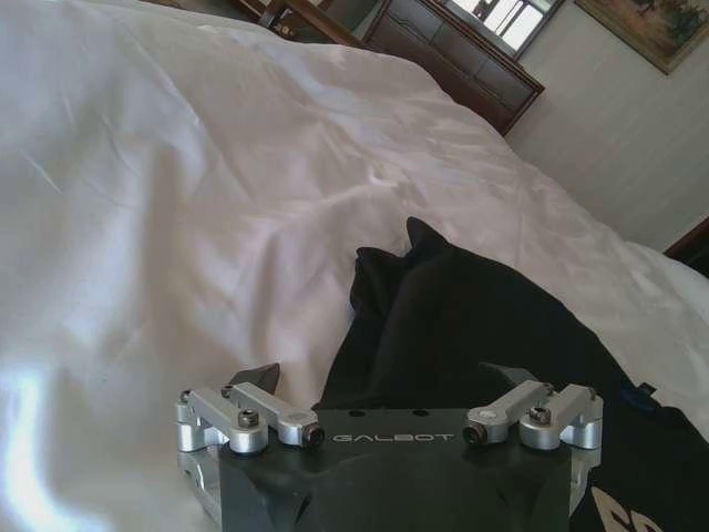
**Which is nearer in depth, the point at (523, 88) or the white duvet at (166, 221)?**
The white duvet at (166, 221).

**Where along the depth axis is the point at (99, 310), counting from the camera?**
17.9 cm.

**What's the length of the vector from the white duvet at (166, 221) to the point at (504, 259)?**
39.5 cm.

